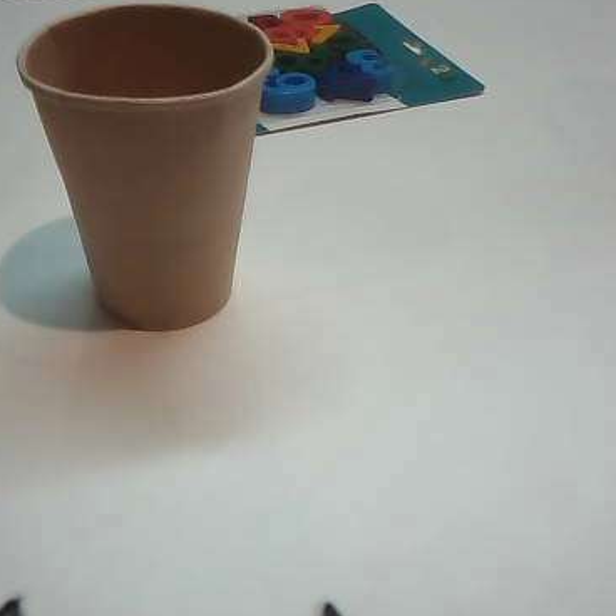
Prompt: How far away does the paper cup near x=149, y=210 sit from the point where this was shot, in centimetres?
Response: Roughly 23.4 cm.

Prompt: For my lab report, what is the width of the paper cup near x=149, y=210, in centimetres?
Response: Approximately 6.3 cm.

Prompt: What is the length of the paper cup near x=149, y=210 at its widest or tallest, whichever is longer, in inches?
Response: Maybe 4.1 in.

